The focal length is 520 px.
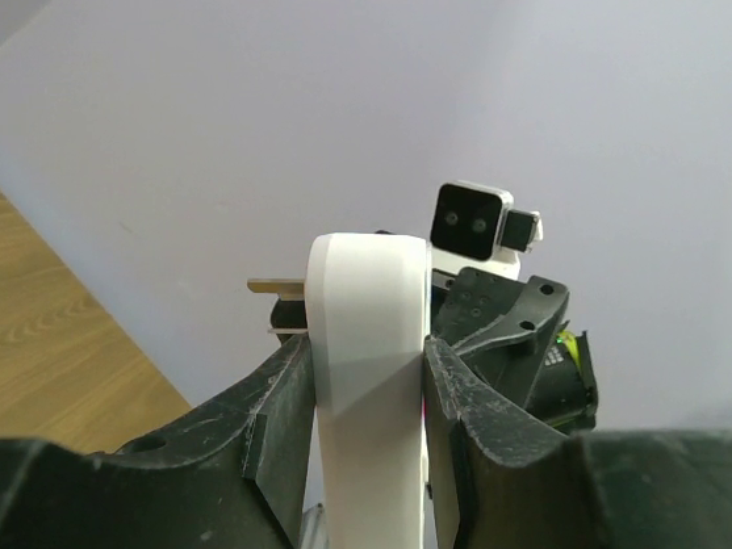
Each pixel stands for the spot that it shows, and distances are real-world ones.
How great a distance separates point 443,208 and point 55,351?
0.474 meters

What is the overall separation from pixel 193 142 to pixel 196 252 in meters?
0.145

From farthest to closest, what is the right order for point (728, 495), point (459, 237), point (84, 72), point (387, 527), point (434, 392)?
point (84, 72)
point (459, 237)
point (387, 527)
point (434, 392)
point (728, 495)

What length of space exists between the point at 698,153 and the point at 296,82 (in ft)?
1.735

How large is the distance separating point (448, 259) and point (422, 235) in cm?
37.2

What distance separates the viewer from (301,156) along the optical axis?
2.225 ft

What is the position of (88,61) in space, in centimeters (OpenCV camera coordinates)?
(-34.9, -26.9, 66.8)

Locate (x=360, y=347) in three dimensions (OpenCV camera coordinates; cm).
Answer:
(-0.1, 1.9, 13.3)

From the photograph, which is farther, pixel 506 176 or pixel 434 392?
pixel 506 176

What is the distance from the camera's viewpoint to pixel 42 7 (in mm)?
654

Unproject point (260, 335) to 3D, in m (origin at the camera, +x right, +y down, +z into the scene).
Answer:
(-0.147, 0.086, 0.726)

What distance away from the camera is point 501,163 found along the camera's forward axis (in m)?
0.666

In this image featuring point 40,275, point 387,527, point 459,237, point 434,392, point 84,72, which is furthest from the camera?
point 84,72

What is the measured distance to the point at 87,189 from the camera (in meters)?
0.699

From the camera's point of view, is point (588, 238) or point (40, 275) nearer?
point (40, 275)

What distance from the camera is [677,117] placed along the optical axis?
644mm

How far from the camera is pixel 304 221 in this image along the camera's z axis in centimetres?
69.4

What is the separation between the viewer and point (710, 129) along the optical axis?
644 millimetres

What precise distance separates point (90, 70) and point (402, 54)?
39.7cm

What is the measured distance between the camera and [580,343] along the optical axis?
1.042ft

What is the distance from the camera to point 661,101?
2.102 ft

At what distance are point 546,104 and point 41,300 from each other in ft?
2.134

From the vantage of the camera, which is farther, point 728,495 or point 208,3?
point 208,3
